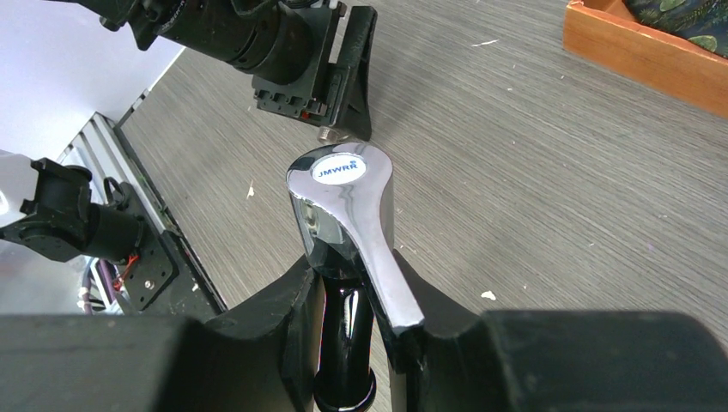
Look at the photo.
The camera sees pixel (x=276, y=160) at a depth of 42.7 centimetres.
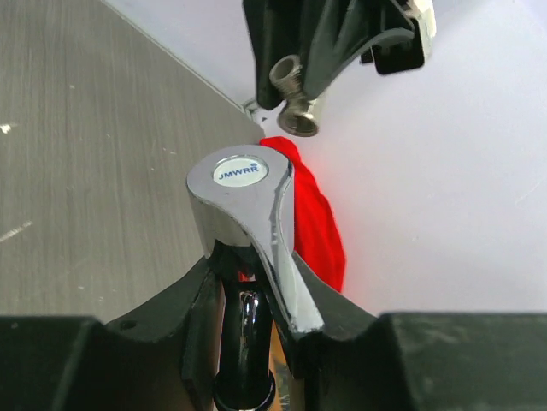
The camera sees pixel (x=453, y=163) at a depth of 72.6 centimetres.
